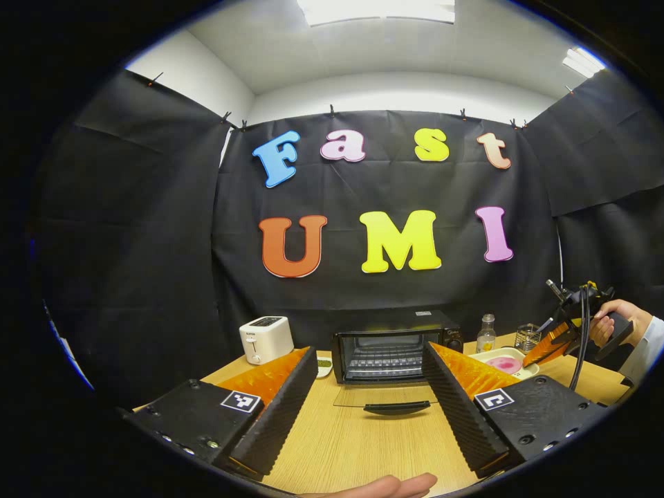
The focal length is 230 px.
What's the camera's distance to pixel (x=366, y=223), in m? Somewhere near 0.931 meters.
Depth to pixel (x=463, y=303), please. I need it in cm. Close to 78.6 centimeters.
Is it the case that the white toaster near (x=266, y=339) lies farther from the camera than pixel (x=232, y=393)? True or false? True
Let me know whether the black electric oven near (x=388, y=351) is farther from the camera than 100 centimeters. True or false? False
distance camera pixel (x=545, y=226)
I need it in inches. 28.1 inches or so.
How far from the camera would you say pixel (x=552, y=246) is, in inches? Somewhere near 27.0 inches.
